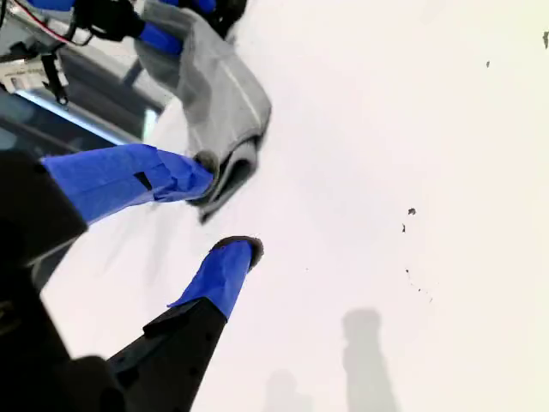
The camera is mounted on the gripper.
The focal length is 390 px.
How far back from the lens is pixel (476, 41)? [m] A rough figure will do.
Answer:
0.18
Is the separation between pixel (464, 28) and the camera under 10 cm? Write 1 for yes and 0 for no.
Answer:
0
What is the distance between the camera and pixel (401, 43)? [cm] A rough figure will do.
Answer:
23
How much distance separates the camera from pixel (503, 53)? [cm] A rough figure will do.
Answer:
17
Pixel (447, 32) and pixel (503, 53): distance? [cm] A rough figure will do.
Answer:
4
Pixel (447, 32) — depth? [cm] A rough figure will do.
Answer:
20
